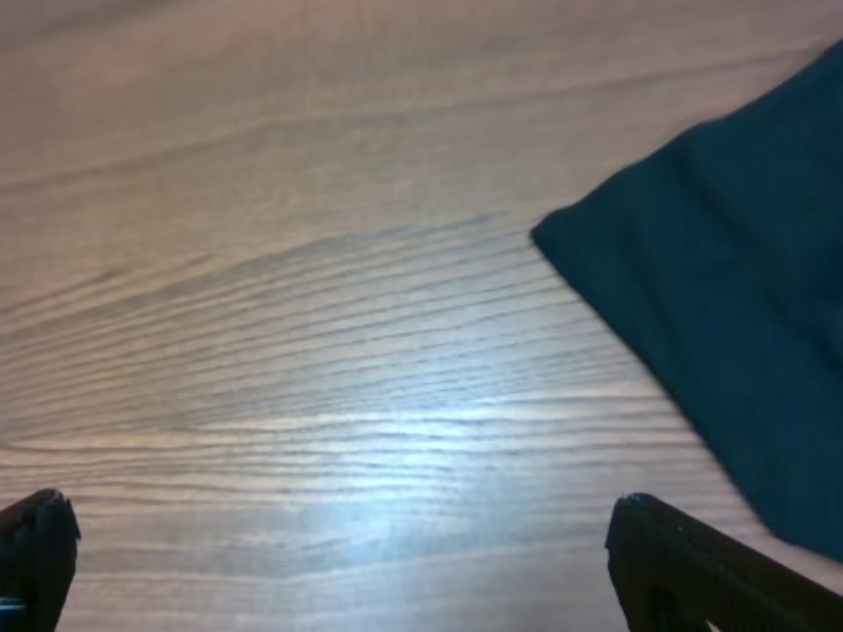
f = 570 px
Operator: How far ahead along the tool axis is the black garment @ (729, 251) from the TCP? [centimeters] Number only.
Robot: 24.2
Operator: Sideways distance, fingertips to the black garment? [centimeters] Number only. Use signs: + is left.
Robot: -22.3
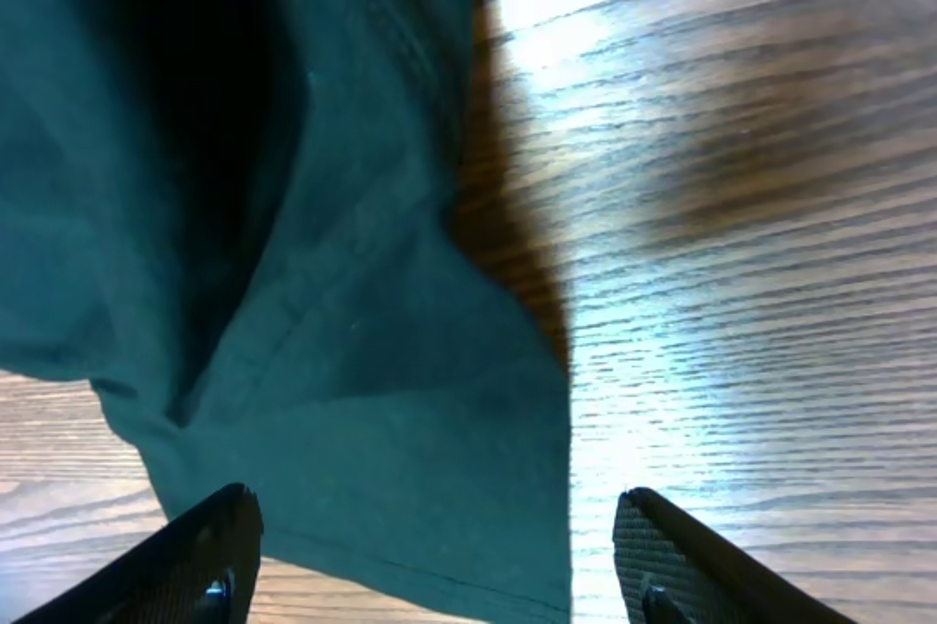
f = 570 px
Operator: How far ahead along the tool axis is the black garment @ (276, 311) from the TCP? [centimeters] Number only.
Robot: 7.4
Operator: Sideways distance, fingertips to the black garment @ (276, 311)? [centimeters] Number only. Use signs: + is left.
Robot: +4.6
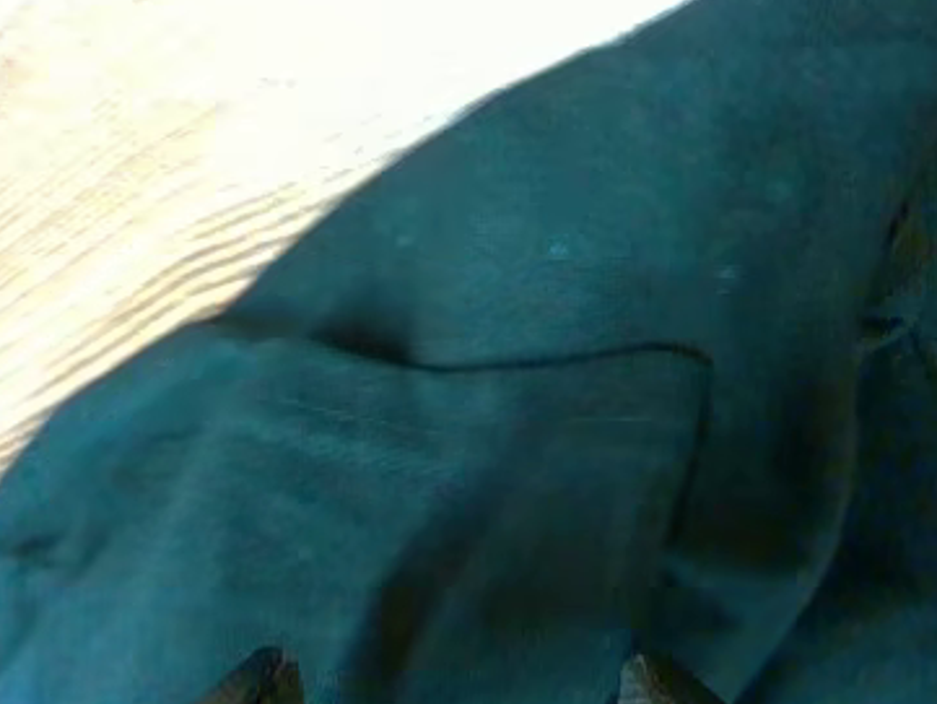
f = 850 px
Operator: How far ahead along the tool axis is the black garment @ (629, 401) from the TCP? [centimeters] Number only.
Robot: 6.9
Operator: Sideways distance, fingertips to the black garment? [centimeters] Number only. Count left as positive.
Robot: -3.2
